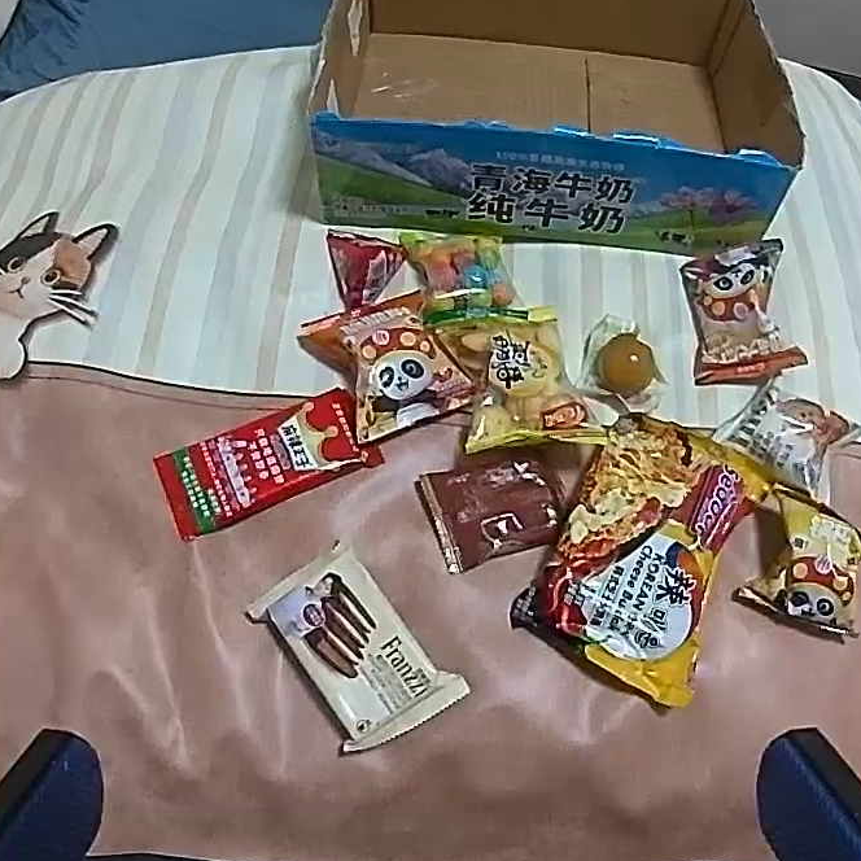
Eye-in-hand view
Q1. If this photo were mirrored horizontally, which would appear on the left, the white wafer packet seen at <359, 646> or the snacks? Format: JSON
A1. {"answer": "the snacks"}

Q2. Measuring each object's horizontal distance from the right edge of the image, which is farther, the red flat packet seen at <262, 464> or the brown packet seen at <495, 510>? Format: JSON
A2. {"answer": "the red flat packet"}

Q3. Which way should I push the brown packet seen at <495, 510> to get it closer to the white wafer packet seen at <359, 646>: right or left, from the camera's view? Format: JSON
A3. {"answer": "left"}

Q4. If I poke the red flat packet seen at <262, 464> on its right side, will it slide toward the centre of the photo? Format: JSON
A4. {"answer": "no"}

